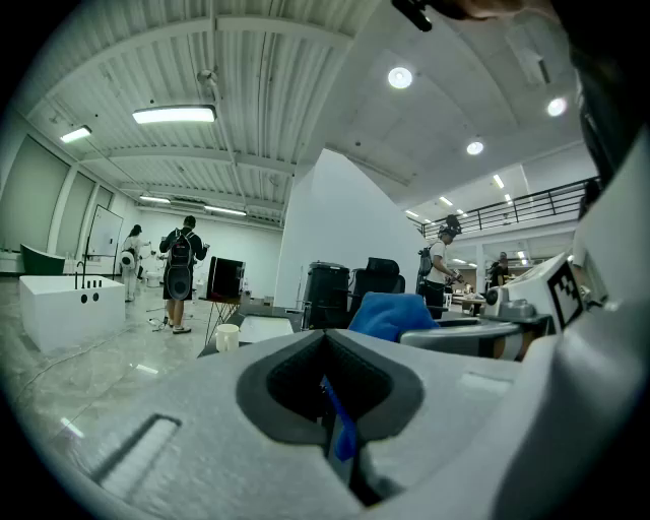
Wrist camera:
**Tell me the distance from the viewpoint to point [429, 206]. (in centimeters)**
755.2 centimeters

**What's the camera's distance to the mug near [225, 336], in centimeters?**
45.2 centimeters

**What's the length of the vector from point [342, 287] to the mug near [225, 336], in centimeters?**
170.3 centimeters

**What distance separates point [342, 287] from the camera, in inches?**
80.4 inches

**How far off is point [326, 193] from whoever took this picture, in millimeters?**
2865 millimeters

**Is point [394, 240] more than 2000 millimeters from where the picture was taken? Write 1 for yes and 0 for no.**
1

